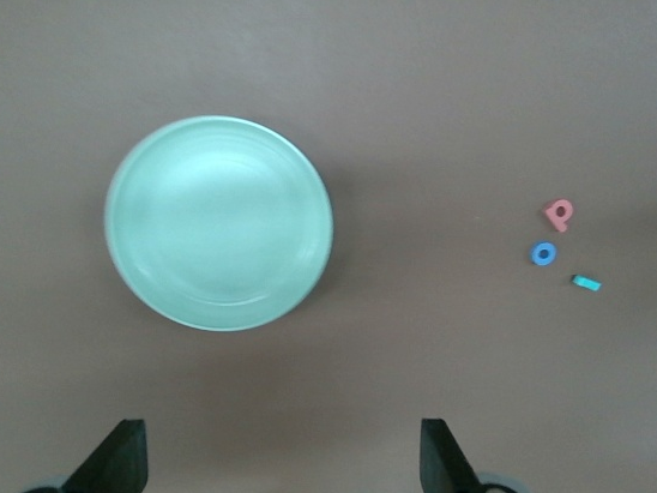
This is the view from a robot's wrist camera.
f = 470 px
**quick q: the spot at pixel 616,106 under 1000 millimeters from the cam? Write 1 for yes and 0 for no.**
1

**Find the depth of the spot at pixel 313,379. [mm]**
Maybe 494 millimeters.

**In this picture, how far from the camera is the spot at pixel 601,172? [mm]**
Maybe 478 millimeters.

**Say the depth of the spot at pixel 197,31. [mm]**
Its depth is about 389 millimeters.

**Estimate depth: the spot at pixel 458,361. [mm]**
Estimated at 514 millimeters.

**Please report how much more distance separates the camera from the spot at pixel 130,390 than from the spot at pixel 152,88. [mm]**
About 72 millimeters further away.

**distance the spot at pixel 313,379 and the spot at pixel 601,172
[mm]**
Somewhere around 365 millimeters.

